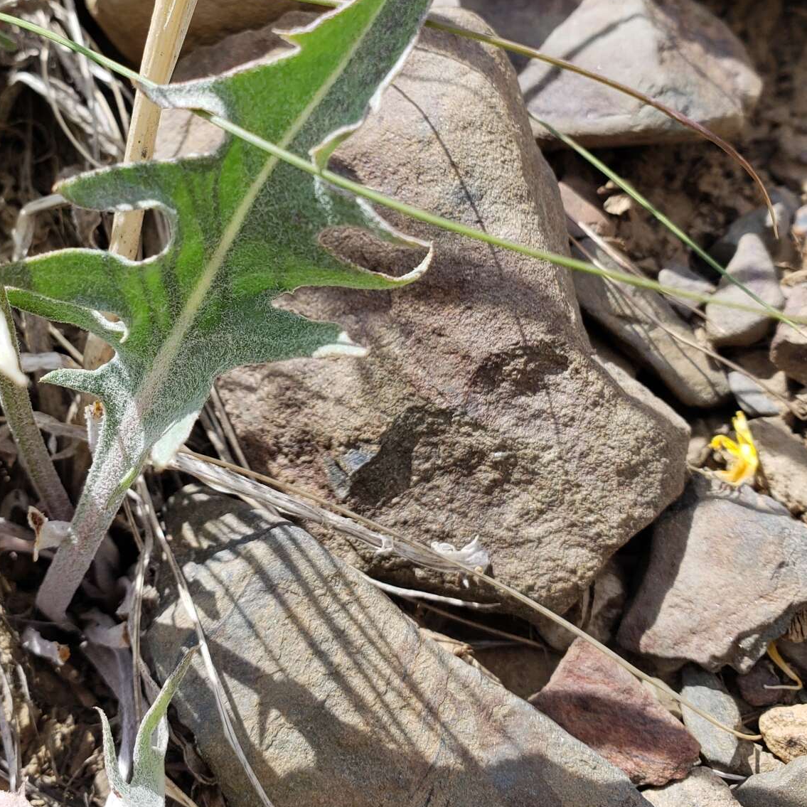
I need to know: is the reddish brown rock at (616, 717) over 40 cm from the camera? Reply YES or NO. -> NO
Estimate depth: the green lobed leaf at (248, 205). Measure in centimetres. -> About 26.5 cm
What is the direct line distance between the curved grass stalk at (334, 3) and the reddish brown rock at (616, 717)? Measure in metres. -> About 0.171 m
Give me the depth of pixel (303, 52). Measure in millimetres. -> About 250 mm
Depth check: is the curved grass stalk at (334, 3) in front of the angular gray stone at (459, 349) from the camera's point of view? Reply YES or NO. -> YES
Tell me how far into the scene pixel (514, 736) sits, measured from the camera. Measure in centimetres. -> About 30.6 cm
